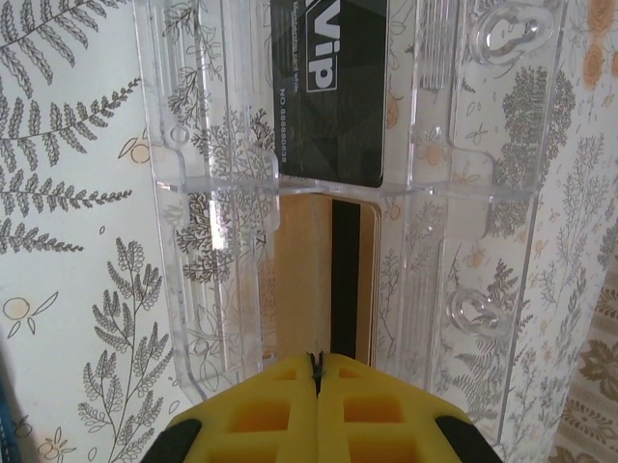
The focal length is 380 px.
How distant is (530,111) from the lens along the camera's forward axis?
267 mm

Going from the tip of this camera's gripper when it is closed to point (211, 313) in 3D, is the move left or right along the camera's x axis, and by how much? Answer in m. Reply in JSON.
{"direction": "left", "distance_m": 0.049}

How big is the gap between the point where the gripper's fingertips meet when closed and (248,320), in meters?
0.102

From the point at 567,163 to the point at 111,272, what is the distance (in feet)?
1.111

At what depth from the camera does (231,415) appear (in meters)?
0.066

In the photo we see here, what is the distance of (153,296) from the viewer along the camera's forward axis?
0.163 meters

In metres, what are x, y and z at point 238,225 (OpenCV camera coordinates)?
(-0.034, -0.003, 0.175)

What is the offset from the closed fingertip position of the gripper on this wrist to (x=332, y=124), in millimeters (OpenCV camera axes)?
(6, -70, 29)

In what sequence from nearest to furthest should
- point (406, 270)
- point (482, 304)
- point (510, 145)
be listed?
1. point (406, 270)
2. point (510, 145)
3. point (482, 304)

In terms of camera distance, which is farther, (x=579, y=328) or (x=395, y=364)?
(x=579, y=328)

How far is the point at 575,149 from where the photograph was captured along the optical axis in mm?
309

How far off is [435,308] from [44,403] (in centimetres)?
22.6

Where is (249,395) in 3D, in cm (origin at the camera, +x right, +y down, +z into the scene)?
(-1.2, 3.2, 7.2)

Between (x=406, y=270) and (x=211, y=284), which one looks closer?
(x=211, y=284)

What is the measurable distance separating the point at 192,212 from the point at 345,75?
8.8cm

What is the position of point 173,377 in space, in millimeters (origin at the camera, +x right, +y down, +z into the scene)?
(-65, 69, 176)

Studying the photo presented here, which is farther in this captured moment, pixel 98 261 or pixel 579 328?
pixel 579 328

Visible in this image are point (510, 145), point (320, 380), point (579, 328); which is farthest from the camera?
point (579, 328)

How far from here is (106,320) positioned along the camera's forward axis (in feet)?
0.511

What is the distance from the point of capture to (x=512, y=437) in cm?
37.3

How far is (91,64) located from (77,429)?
0.488 ft

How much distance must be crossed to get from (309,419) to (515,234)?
0.280 m

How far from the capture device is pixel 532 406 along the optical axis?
0.380 m

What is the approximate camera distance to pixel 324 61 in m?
0.119

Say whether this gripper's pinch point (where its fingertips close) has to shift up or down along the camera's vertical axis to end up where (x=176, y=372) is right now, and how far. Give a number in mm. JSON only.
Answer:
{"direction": "down", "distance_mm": 31}

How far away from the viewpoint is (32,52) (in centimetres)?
12.5

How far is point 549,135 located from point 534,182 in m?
0.037
